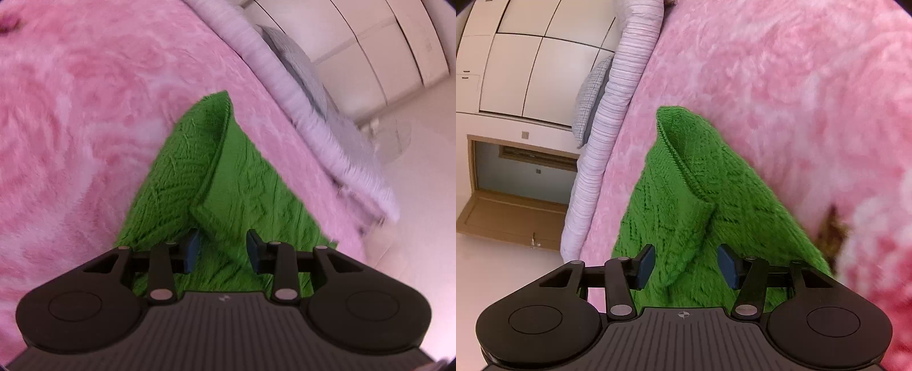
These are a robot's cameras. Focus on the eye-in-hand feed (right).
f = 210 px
[INFO] closer: point (625, 151) or point (621, 125): Point (625, 151)
[INFO] Distance (point (556, 224), point (532, 199)): 52.9cm
[INFO] closer: point (532, 199) or point (637, 124): Point (637, 124)
[INFO] point (838, 254)-point (556, 224) closer to camera: Point (838, 254)
[INFO] point (585, 184) depth from viewpoint: 83.6cm
